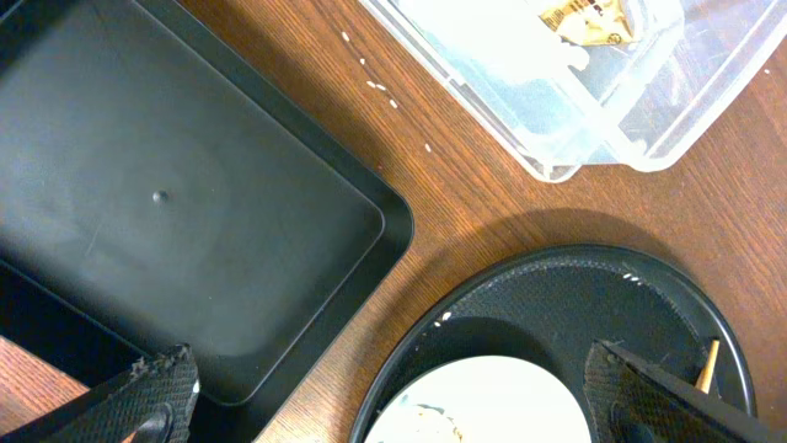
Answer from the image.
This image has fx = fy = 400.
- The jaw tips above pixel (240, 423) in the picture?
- Yes.
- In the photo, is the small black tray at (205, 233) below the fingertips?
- No.
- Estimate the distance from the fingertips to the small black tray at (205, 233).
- 200 mm.
